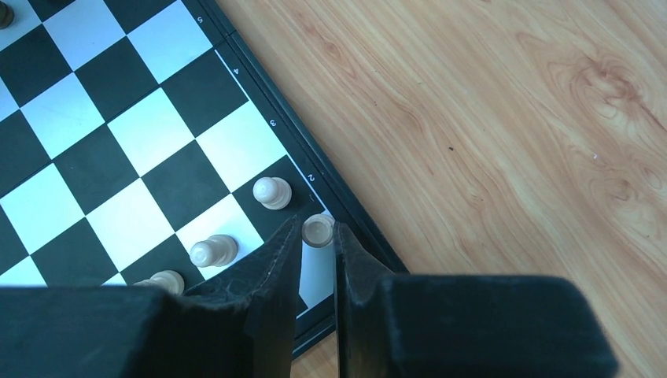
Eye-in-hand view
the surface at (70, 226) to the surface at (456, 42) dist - 9.4 inches
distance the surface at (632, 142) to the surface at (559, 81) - 2.0 inches
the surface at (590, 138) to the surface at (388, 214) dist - 4.8 inches
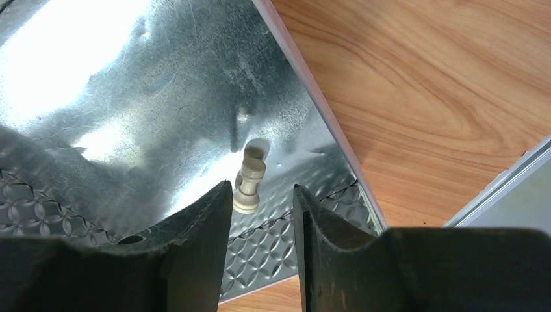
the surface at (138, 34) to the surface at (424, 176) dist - 7.3 inches
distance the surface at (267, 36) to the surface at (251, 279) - 5.4 inches
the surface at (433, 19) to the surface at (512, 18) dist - 1.5 inches
